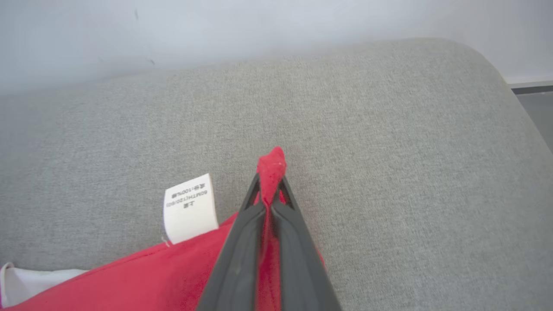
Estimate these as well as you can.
### Tell me which of the spot at pixel (318, 44) and the spot at pixel (377, 102) sits nearer to the lens. Return JSON.
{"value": "spot at pixel (377, 102)"}

### the depth at the pale wall @ (259, 26) (cm)? Return JSON.
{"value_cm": 34.4}

### How far does the spot at pixel (77, 69) lie from the point of view of this shot (cm)? Return JSON.
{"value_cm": 38.7}

### How far do you reckon the spot at pixel (77, 69) is from the pale wall @ (259, 26) (cm)? Return JSON.
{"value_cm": 35.8}

### the depth at the spot at pixel (412, 159) (cm)? Return JSON.
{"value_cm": 19.0}

